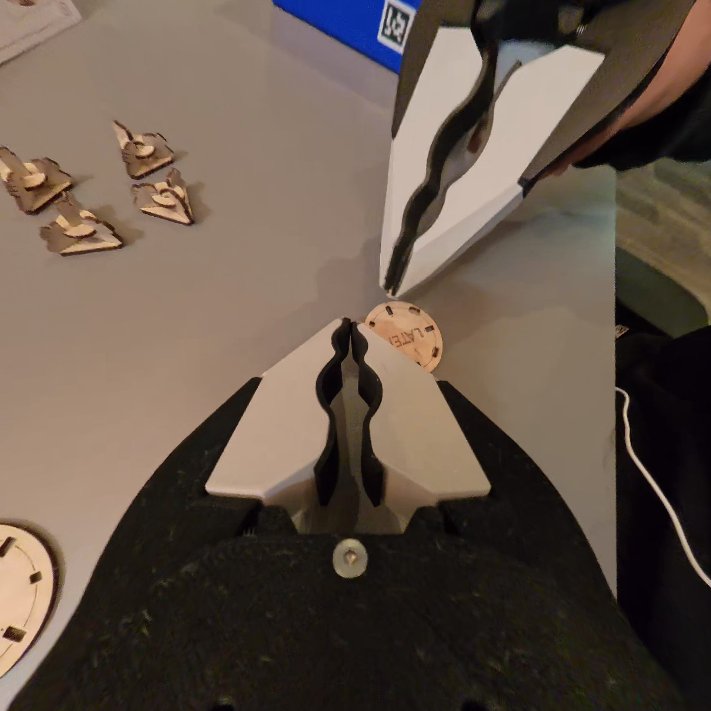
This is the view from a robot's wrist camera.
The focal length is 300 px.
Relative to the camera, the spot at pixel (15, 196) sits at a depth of 151 mm.
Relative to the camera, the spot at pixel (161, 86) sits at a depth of 218 mm.
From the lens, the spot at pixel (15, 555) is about 110 mm away.
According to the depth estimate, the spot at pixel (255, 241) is 189 mm from the camera.
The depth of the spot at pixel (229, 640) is 42 mm.
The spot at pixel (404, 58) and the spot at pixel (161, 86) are 200 mm apart.
